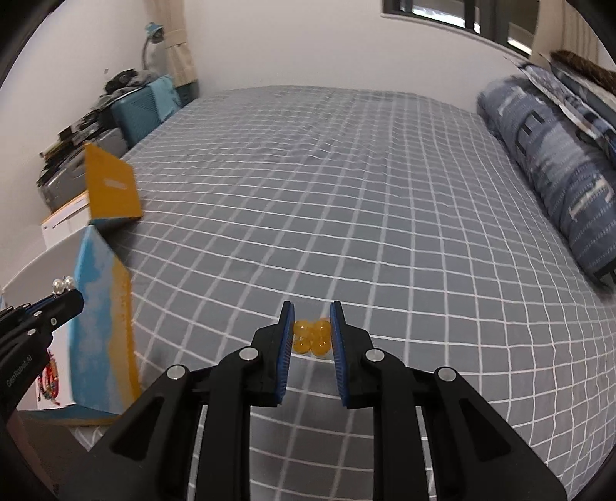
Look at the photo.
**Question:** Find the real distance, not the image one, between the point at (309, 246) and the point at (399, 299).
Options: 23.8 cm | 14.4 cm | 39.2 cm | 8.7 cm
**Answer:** 14.4 cm

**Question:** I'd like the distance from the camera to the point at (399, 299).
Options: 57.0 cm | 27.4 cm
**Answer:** 27.4 cm

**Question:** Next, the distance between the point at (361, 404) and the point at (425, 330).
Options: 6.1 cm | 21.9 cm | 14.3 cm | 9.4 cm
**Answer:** 21.9 cm

